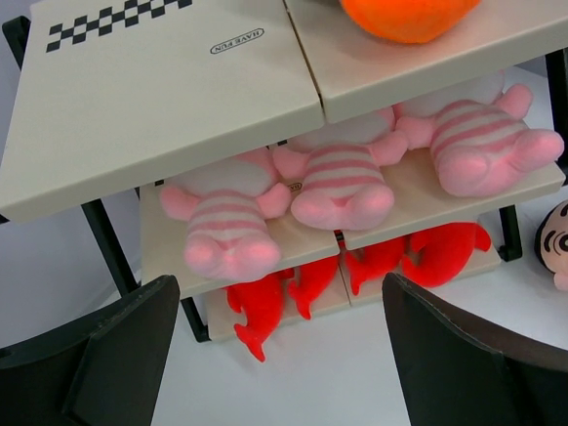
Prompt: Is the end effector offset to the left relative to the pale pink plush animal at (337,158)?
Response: Yes

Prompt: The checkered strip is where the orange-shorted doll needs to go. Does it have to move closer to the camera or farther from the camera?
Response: Farther

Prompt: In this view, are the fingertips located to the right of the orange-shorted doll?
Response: No

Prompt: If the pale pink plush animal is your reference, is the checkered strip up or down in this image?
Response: Up

